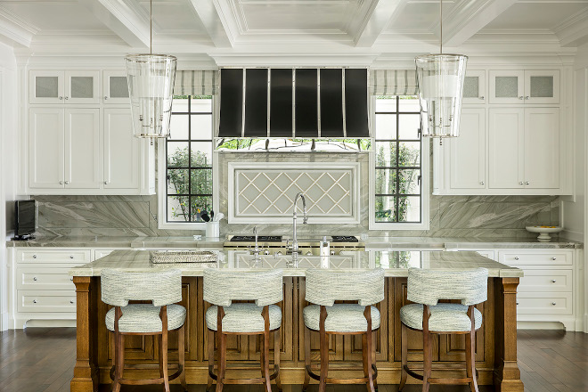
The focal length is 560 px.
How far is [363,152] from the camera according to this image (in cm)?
661

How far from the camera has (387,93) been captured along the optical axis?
6570mm

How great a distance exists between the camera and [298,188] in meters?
6.69

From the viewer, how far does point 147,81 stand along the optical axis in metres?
3.49

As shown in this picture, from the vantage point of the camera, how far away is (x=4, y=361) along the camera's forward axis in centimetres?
490

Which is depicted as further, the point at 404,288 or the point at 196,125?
the point at 196,125

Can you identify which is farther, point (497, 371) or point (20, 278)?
point (20, 278)

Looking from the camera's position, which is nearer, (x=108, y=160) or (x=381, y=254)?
(x=381, y=254)

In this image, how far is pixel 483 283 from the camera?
3852 mm

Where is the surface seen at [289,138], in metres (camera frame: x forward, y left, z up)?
(6.11, 0.05, 0.63)

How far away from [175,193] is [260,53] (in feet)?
6.63

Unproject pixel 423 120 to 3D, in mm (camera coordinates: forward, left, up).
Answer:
(3611, -839, 487)

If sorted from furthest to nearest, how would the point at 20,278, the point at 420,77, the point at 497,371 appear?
the point at 20,278, the point at 497,371, the point at 420,77

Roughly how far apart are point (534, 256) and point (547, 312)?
2.05 ft

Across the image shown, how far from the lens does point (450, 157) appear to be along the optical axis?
641 cm

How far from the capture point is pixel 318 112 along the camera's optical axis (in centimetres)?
620

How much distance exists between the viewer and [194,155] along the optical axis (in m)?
6.88

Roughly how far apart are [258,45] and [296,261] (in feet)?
9.44

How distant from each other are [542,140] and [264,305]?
4211 millimetres

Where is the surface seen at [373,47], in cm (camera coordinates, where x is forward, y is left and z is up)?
(618, -88, 164)

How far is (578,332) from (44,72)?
6.53 meters

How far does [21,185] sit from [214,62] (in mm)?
2588

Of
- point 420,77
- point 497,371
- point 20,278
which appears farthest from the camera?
point 20,278
